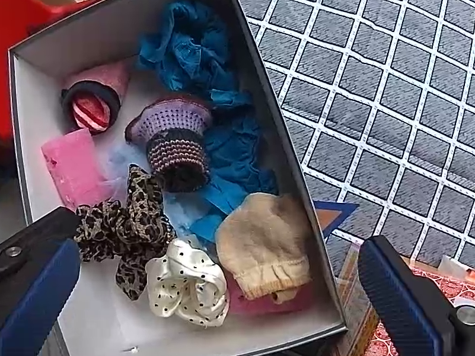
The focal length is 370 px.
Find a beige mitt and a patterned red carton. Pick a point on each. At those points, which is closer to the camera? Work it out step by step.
Beige mitt: pixel (262, 241), depth: about 24.3 cm
Patterned red carton: pixel (381, 347), depth: about 14.3 cm
Comparison: 14.3 < 24.3
Closer: patterned red carton
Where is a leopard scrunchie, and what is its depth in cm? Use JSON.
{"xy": [126, 229], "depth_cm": 25.2}
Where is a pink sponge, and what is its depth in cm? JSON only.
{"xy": [72, 169], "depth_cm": 29.7}
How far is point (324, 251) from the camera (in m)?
0.204
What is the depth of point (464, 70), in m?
0.296
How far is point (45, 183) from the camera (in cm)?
28.3
